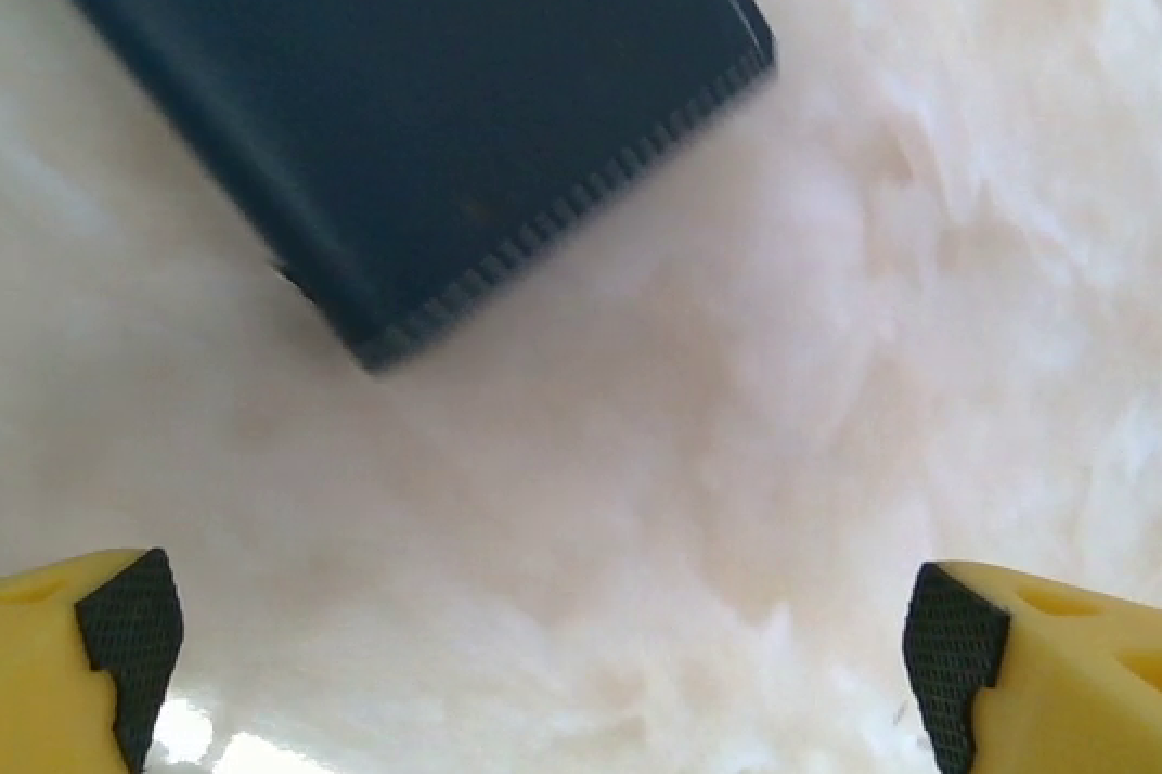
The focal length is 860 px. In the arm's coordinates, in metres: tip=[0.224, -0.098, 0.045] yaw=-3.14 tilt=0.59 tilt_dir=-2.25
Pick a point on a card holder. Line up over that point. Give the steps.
Card holder: pixel (428, 18)
Where the gripper would land: (451, 515)
Gap right in the picture ≈ -0.009 m
Gap up in the picture ≈ 0.067 m
Picture right, in the arm's axes = (cos(yaw), sin(yaw)) = (cos(-3.14), sin(-3.14)) = (-1.000, -0.002)
Picture up, in the arm's axes = (-sin(yaw), cos(yaw)) = (0.002, -1.000)
Move = gap right * picture right + gap up * picture up = -0.009 * (-1.000, -0.002) + 0.067 * (0.002, -1.000) = (0.009, -0.067) m
Target = tip + move = (0.224, -0.098) + (0.009, -0.067) = (0.233, -0.165) m
Length of the move = sqrt(0.009^2 + (-0.067)^2) = 0.068 m
Lined up before moving (within 0.02 m)? 0.068 >= 0.02, so no
